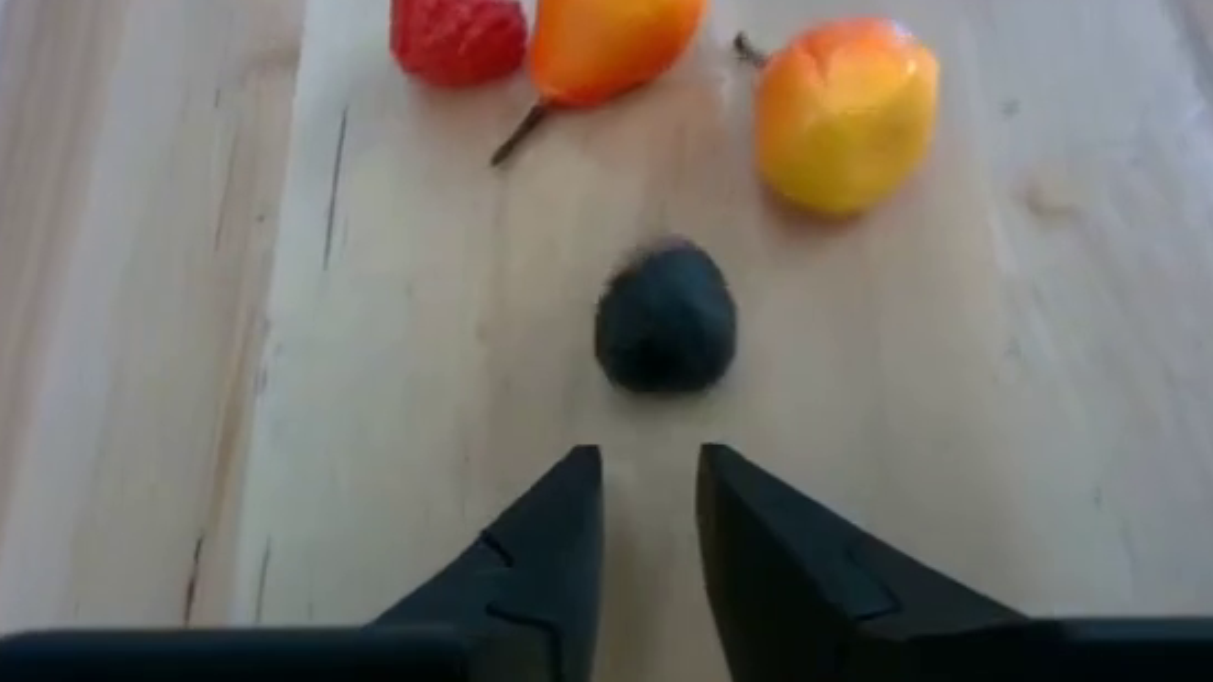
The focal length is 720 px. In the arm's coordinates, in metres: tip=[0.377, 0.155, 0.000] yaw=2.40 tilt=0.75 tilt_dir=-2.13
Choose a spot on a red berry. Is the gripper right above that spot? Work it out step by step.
Red berry: at (456, 16)
Where the gripper would land: (670, 491)
Error right in the picture ~ -0.036 m
Error up in the picture ~ 0.085 m
Picture right, in the arm's axes = (cos(yaw), sin(yaw)) = (cos(2.40), sin(2.40)) = (-0.737, 0.675)
Picture up, in the arm's axes = (-sin(yaw), cos(yaw)) = (-0.675, -0.737)
Move = error right * picture right + error up * picture up = -0.036 * (-0.737, 0.675) + 0.085 * (-0.675, -0.737) = (-0.031, -0.087) m
New position = tip + move = (0.377, 0.155) + (-0.031, -0.087) = (0.346, 0.068) m
Distance to move = sqrt((-0.031)**2 + (-0.087)**2) = 0.092 m
Lined up (within 0.02 m)? 0.092 >= 0.02, so no
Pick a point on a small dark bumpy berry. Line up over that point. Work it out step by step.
Small dark bumpy berry: at (668, 313)
Where the gripper would land: (670, 491)
Error right in the picture ~ 0.001 m
Error up in the picture ~ 0.024 m
Picture right, in the arm's axes = (cos(yaw), sin(yaw)) = (cos(2.40), sin(2.40)) = (-0.737, 0.675)
Picture up, in the arm's axes = (-sin(yaw), cos(yaw)) = (-0.675, -0.737)
Move = error right * picture right + error up * picture up = 0.001 * (-0.737, 0.675) + 0.024 * (-0.675, -0.737) = (-0.017, -0.017) m
New position = tip + move = (0.377, 0.155) + (-0.017, -0.017) = (0.360, 0.138) m
Distance to move = sqrt((-0.017)**2 + (-0.017)**2) = 0.024 m
Already lined up (within 0.02 m)? 0.024 >= 0.02, so no
